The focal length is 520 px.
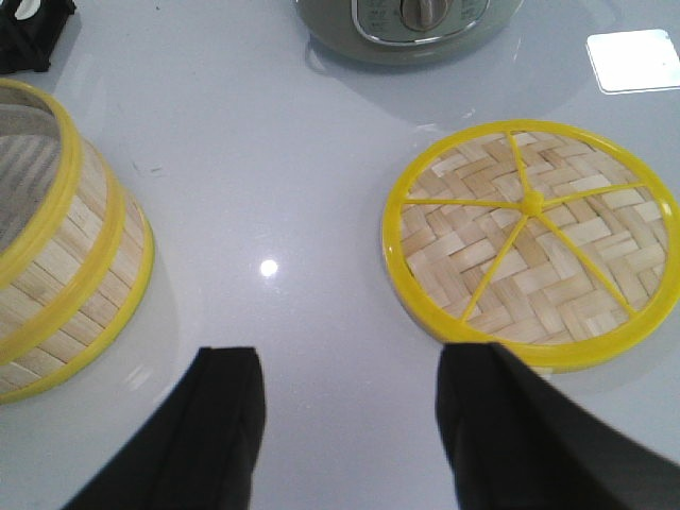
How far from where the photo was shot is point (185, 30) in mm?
621

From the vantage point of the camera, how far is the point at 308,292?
1.372 feet

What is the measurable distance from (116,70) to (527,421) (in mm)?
627

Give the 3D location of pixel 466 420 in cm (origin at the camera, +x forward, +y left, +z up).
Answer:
(8.7, -2.2, -2.9)

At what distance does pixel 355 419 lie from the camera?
0.362 metres

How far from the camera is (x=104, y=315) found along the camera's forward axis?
0.400 m

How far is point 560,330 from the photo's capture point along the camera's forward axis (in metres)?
0.354

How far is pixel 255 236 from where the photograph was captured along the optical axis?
45.4 centimetres

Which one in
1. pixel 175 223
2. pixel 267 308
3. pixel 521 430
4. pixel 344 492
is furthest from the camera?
pixel 175 223

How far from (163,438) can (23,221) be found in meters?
0.352

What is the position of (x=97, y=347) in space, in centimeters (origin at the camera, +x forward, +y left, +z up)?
(40.4, 18.3, -8.0)

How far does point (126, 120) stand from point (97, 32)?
0.561ft

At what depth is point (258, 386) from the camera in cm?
10.6

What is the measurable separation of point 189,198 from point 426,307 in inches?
9.61

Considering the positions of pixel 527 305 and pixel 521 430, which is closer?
pixel 521 430

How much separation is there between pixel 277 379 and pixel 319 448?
0.057 m

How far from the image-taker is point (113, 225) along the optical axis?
39.4 centimetres

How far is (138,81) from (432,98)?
0.323 m

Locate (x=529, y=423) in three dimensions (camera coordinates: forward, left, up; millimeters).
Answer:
(82, -30, -28)

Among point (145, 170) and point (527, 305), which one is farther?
point (145, 170)

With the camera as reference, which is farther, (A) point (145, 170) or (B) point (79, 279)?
(A) point (145, 170)

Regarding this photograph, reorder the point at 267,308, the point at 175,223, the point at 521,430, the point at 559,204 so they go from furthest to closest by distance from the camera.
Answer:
the point at 175,223 → the point at 267,308 → the point at 559,204 → the point at 521,430

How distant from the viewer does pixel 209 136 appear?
0.524 meters
